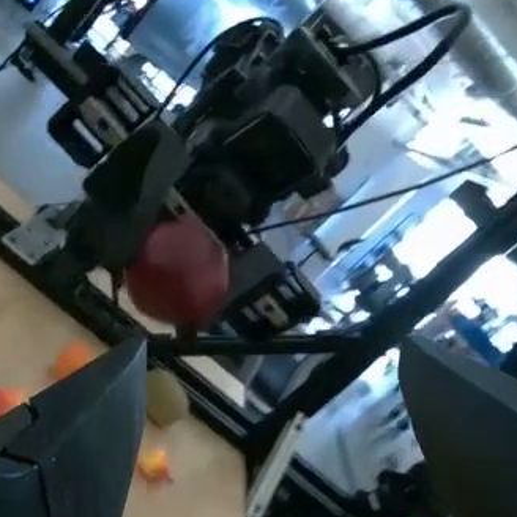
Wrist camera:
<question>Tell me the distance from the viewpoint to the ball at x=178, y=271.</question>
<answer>217 mm.</answer>
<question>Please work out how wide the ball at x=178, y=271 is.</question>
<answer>Probably around 47 mm.</answer>
